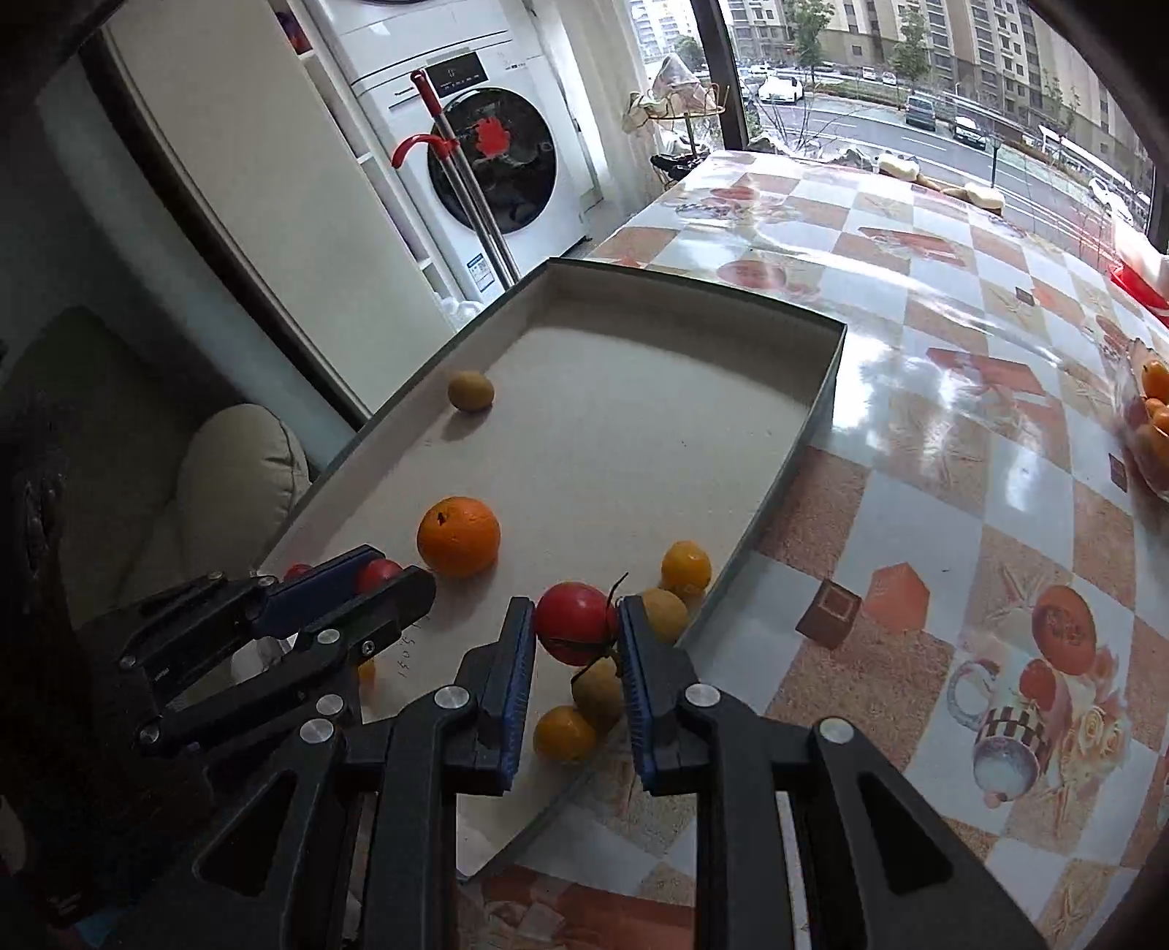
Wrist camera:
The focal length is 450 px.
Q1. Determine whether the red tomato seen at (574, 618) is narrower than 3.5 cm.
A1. yes

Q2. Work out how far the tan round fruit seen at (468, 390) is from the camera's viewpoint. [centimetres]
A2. I'd say 25.2 cm.

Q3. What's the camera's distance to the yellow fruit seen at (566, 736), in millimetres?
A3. The depth is 137 mm.

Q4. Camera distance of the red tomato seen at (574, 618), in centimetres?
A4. Somewhere near 11.2 cm.

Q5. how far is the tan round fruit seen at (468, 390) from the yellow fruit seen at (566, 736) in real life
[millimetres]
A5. Estimated: 193 mm.

